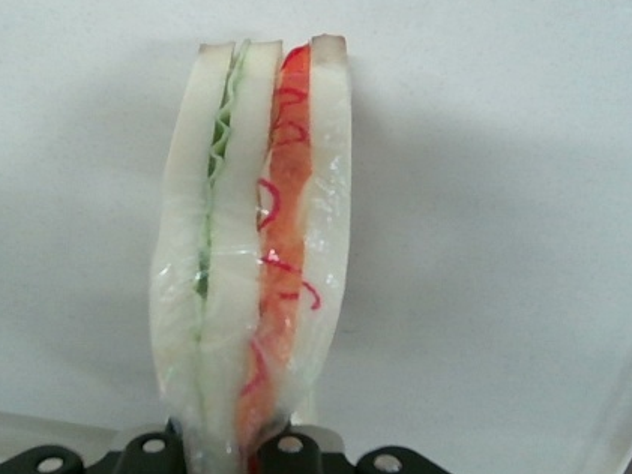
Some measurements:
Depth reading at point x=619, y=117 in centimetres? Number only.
22.7
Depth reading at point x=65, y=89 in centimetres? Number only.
20.6
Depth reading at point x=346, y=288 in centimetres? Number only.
24.6
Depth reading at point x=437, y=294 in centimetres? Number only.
25.0
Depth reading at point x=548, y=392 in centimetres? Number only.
27.4
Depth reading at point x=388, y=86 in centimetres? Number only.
21.5
